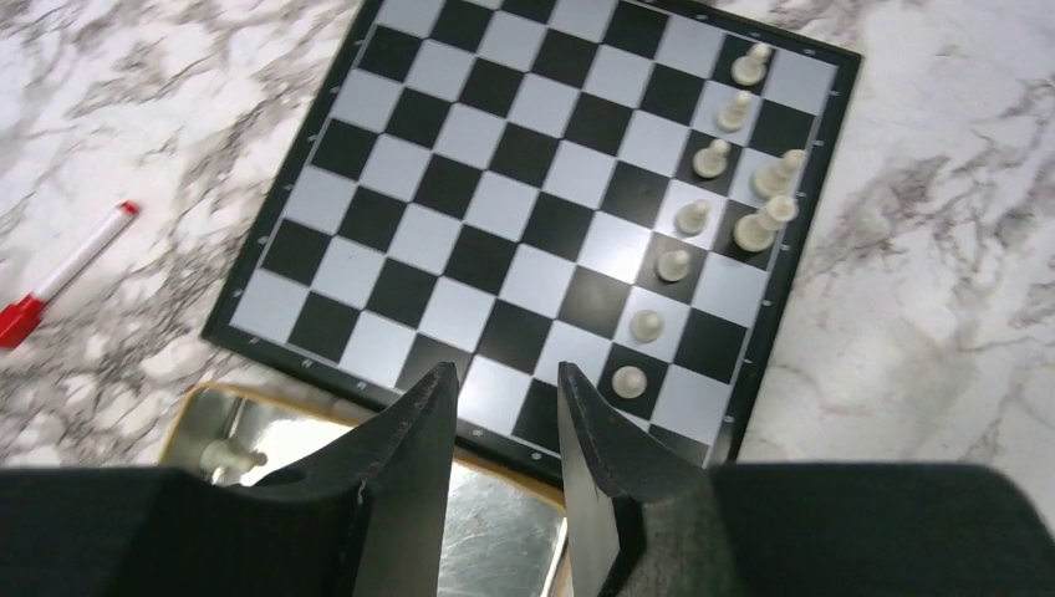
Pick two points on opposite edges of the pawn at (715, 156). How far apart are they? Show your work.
Physical size ≈ 2.2 cm
Edge pixels: (695, 172), (729, 147)
Size in pixels = sqrt((729 - 695)^2 + (172 - 147)^2) = 42 px
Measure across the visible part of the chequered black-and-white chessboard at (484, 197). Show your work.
Physical size ≈ 27.9 cm
Edge pixels: (297, 138), (785, 294)
Size in pixels = sqrt((785 - 297)^2 + (294 - 138)^2) = 512 px
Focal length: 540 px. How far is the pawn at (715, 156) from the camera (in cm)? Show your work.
Depth = focal length * physical size / size in pixels = 540 * 2.2 / 42 = 28.3 cm
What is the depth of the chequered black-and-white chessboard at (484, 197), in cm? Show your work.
Depth = focal length * physical size / size in pixels = 540 * 27.9 / 512 = 29.4 cm
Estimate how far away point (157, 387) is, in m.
0.30
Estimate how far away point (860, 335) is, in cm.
29.0
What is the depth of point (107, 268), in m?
0.31
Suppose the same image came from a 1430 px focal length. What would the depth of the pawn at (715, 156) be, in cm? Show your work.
Depth = focal length * physical size / size in pixels = 1430 * 2.2 / 42 = 74.9 cm
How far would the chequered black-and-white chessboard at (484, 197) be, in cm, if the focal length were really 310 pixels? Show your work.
Depth = focal length * physical size / size in pixels = 310 * 27.9 / 512 = 16.9 cm
